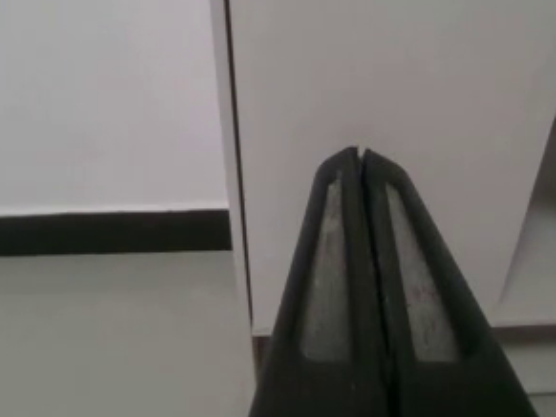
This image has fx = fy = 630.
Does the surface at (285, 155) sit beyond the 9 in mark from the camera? yes
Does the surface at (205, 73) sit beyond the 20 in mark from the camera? yes
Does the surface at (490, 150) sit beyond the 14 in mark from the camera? yes
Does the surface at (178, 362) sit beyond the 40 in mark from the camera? no
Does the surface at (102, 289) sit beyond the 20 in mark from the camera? yes
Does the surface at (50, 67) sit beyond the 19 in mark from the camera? yes
